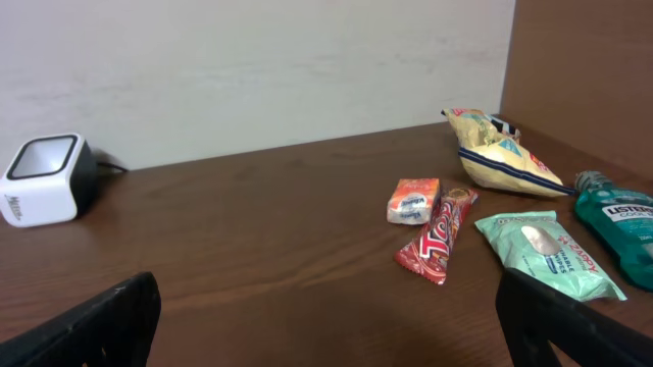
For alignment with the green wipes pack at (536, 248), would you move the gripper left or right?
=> right
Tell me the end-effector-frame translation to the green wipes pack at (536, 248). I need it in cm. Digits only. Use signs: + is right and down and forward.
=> (19.5, 11.0, 18.0)
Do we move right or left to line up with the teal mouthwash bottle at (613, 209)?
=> right
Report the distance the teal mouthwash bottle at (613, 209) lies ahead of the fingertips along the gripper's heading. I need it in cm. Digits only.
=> 23.3
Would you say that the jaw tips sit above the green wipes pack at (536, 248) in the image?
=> no
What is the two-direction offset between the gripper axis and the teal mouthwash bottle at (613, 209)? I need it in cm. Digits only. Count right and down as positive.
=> (30.4, 9.8)
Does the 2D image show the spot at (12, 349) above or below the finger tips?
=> below
